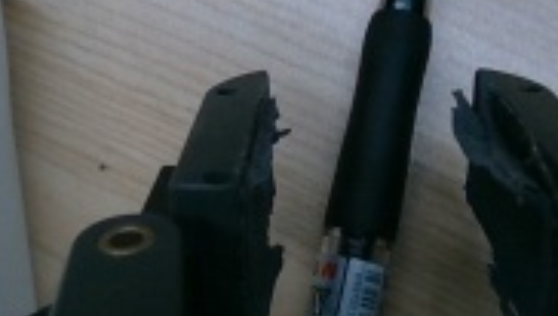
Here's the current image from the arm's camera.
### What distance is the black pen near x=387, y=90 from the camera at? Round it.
4 inches

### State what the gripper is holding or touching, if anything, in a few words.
Nothing; the jaws are open.

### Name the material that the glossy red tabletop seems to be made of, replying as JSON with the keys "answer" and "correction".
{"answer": "wood or a wood-look surface", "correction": "The tabletop is light tan with a wood grain, not glossy red."}

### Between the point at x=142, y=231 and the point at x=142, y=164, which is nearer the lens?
The point at x=142, y=231

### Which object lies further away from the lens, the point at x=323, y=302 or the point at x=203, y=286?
The point at x=323, y=302

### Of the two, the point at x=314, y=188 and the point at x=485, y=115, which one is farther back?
The point at x=314, y=188

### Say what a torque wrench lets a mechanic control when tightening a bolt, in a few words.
How much torque is applied

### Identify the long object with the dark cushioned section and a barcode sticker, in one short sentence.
It looks like a pen with a black grip.

